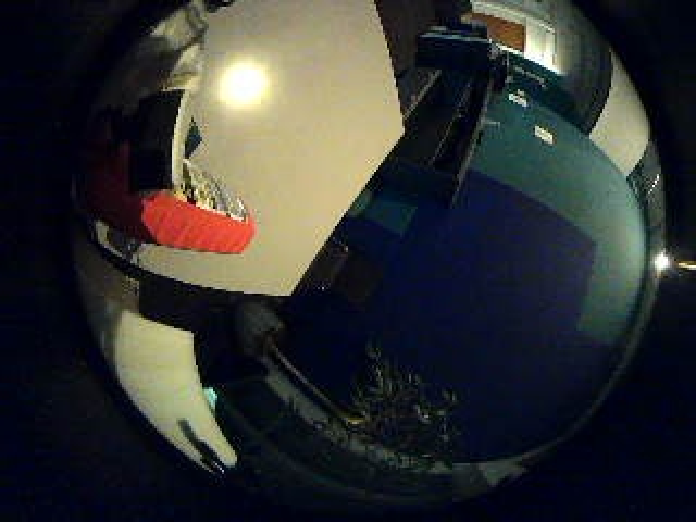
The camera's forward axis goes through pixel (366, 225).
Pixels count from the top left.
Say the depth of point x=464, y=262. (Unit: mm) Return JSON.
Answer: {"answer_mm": 1168}
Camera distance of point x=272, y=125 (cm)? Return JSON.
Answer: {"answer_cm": 25.9}
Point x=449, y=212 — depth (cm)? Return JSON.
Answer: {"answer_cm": 136.1}
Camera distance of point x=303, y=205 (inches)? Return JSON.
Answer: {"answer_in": 16.4}
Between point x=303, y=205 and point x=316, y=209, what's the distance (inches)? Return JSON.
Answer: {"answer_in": 2.1}
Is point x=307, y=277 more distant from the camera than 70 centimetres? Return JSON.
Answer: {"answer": true}
